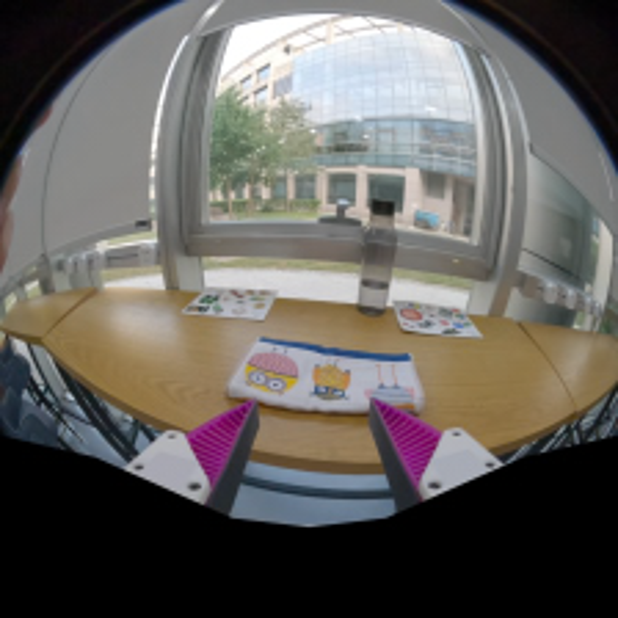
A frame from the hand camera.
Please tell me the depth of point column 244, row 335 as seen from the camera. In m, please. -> 0.451 metres
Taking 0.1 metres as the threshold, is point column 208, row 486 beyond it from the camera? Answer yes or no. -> no
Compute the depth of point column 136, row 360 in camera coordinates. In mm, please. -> 356 millimetres
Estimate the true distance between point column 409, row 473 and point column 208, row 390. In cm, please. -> 31.5 centimetres
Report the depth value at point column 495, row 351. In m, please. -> 0.398 metres
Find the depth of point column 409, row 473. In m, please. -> 0.075 metres
